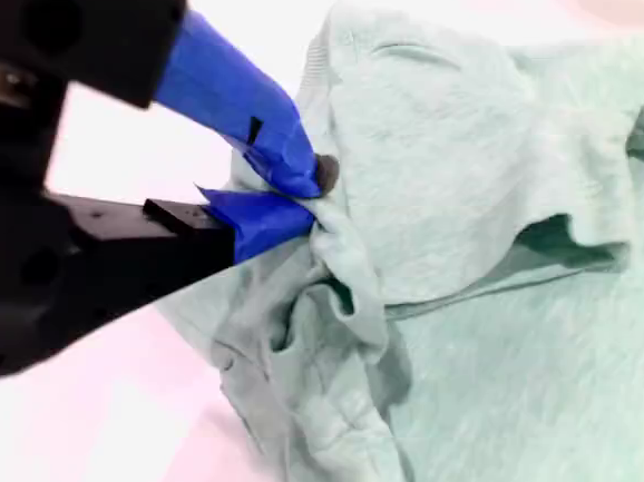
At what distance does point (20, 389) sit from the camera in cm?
24.7

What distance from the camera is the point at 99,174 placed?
0.273m

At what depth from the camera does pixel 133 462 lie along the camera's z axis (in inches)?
7.10

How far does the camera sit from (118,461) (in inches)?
7.29

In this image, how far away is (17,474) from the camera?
0.734 feet

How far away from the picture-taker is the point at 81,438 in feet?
0.669

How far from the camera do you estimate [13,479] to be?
0.224 meters

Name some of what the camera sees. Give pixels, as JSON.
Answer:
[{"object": "t-shirt", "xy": [501, 143]}]

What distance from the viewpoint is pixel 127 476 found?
0.179 m

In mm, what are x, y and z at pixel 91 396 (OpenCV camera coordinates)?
(-92, 70, 209)

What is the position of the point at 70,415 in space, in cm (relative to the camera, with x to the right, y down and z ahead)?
(-10.3, 7.9, 21.4)
